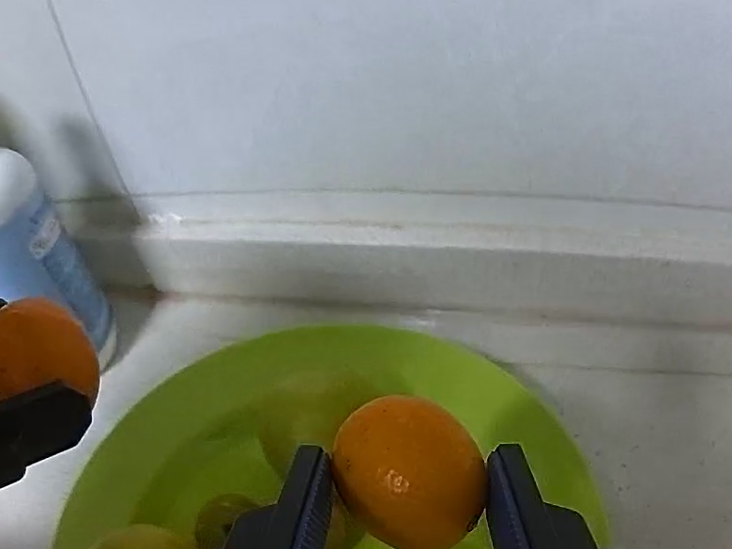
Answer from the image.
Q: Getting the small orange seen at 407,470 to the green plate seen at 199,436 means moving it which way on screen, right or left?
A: left
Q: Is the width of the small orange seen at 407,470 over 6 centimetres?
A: no
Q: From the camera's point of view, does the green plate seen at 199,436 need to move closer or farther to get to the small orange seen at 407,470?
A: closer
